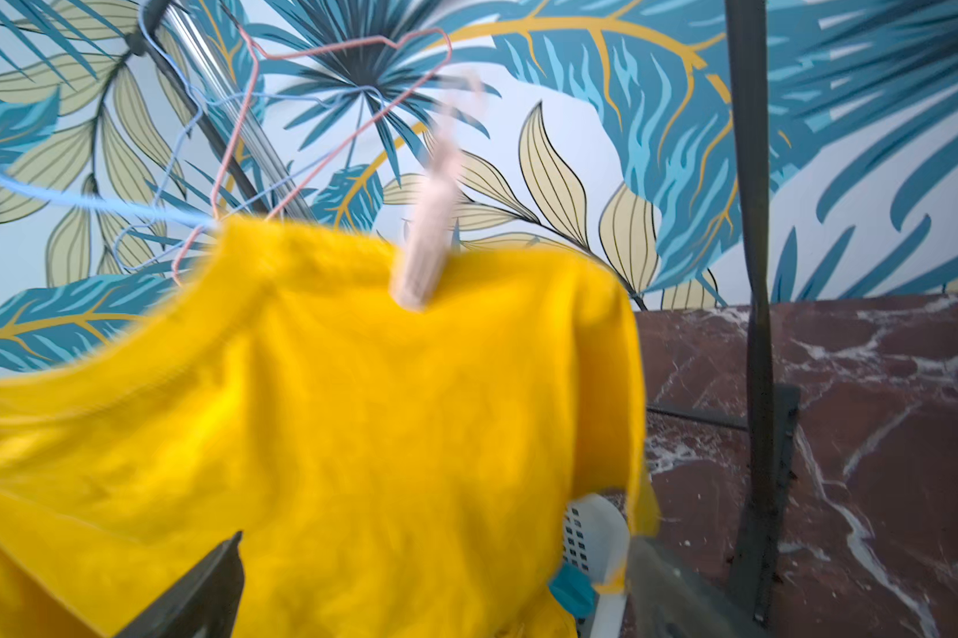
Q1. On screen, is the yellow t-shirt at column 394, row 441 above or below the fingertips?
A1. Above.

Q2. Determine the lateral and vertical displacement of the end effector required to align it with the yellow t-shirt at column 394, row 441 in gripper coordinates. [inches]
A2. Left: 0.8 inches, then down: 1.4 inches.

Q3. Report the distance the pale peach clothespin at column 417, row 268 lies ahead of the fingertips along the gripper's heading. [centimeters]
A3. 7.9 centimeters.

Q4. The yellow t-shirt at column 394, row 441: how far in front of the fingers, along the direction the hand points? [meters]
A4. 0.081 meters.

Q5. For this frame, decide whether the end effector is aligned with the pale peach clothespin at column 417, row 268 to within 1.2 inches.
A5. No.

